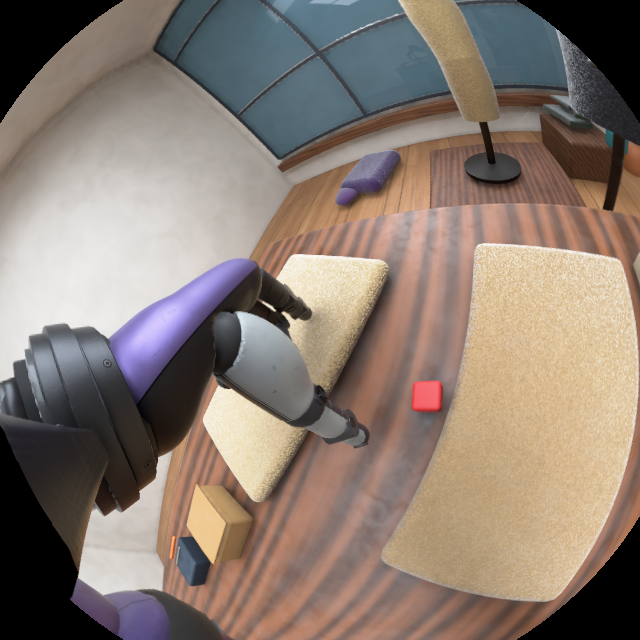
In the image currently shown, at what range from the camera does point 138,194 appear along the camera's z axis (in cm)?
161.0

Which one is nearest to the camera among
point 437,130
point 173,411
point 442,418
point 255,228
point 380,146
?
point 173,411

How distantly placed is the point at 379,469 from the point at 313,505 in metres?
0.119

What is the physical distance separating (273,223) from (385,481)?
10.513 ft

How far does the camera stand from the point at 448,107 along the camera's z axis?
126.7 centimetres

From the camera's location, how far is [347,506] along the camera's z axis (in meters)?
0.229

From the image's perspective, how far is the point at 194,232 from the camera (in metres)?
2.220

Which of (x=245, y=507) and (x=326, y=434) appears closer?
(x=326, y=434)

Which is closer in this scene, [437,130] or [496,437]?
[496,437]

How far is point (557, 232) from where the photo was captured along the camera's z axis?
0.194 metres

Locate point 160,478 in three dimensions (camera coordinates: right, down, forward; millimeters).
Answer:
(-2016, 2004, 1850)

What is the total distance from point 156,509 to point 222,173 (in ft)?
15.137

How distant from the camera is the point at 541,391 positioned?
0.140 meters

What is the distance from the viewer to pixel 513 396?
0.522 feet

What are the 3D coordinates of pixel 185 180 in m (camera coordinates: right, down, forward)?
(-1.600, -1.659, 1.998)

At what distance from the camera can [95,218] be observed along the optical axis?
1.293m

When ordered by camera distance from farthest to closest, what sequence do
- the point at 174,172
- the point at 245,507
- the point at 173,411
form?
the point at 174,172 > the point at 245,507 > the point at 173,411

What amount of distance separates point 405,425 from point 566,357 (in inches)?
8.28

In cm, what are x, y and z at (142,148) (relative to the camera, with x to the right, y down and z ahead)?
(-202.8, -196.0, 146.8)

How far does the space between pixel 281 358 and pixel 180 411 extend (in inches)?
2.67

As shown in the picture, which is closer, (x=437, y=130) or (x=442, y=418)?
(x=442, y=418)

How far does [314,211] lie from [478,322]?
2.517 metres

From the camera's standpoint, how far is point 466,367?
0.677 ft
